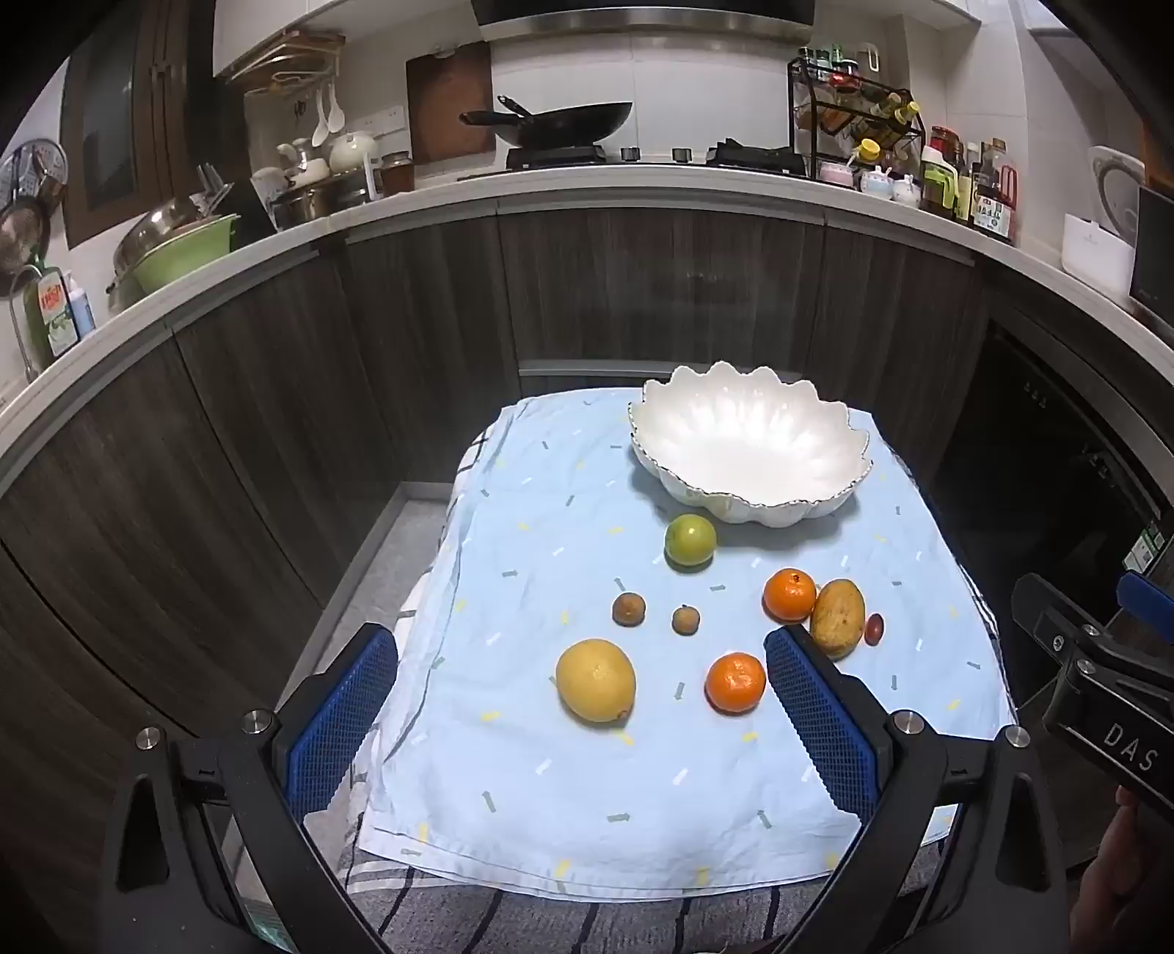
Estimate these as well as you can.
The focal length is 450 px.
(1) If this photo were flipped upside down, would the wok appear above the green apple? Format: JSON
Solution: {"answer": "no"}
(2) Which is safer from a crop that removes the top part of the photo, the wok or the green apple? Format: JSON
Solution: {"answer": "the green apple"}
